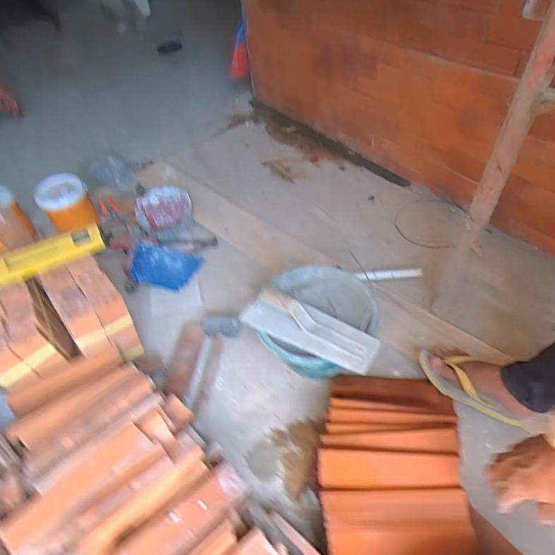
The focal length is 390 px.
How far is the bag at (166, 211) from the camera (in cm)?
136.3
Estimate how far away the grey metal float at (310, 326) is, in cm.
82.9
